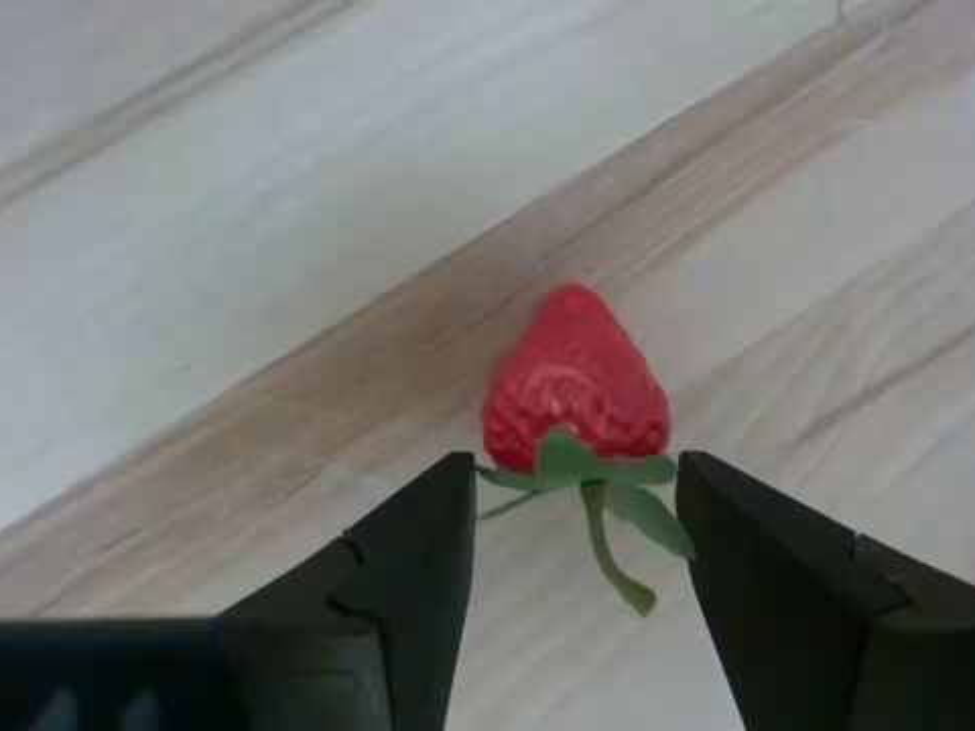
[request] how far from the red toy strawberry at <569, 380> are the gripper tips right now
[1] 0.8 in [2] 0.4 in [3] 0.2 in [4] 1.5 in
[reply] 1
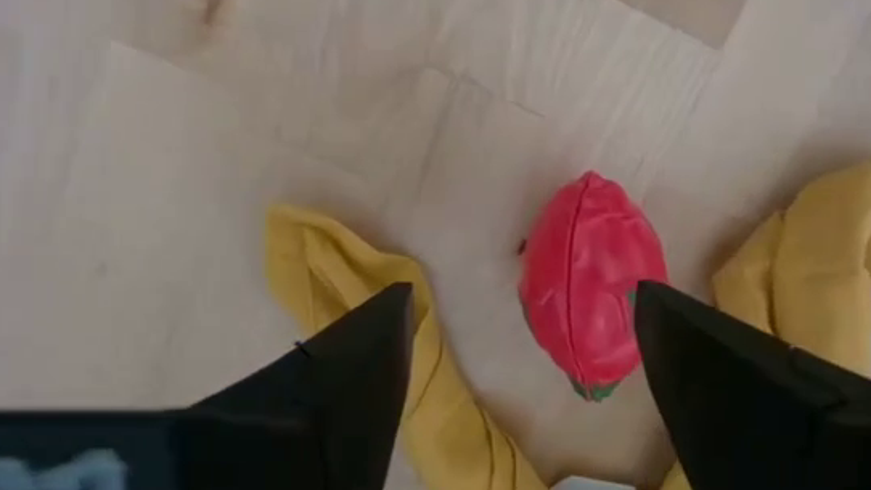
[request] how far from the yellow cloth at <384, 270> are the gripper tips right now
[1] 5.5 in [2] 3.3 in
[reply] 2
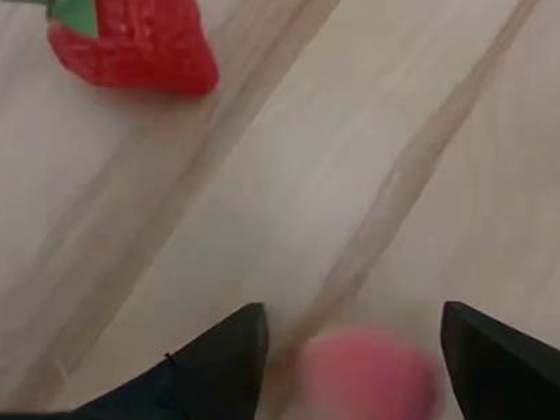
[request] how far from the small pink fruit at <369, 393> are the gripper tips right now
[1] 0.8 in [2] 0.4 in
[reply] 1
